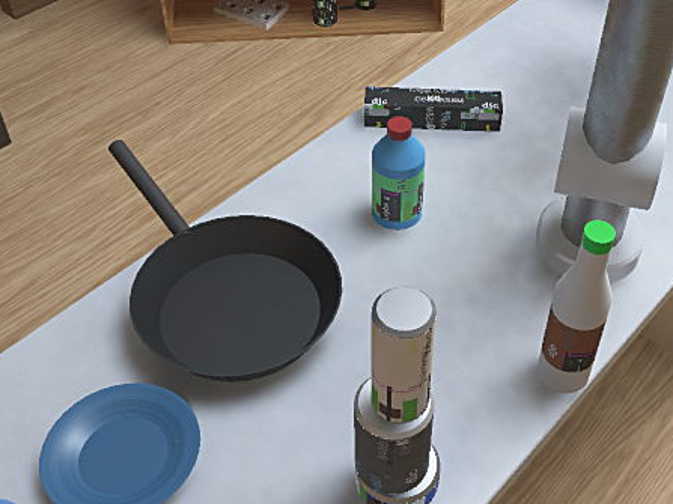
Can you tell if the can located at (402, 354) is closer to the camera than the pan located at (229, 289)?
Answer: Yes.
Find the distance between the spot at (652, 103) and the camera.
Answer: 93.1 centimeters.
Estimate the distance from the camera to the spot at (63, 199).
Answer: 232.2 centimeters.
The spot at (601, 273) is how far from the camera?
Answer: 88.5 centimeters.
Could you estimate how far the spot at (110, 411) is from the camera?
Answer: 100.8 centimeters.
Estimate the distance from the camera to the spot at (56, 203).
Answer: 231.2 centimeters.
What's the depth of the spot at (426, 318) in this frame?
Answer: 73.6 centimeters.
